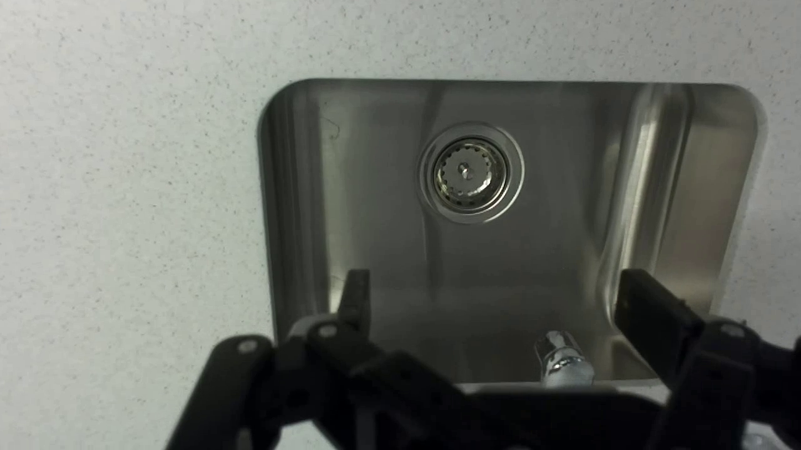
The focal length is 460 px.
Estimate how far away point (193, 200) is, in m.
0.341
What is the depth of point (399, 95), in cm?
47.4
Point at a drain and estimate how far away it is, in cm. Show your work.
Location: (471, 158)
Opposite edges: (419, 173), (523, 173)
Span in pixels = 523 - 419 = 104 px
Physical span ≈ 11.7 cm
Distance = focal length × physical span / span in pixels = 460 × 11.7 / 104 = 51.8 cm
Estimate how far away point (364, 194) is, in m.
0.510
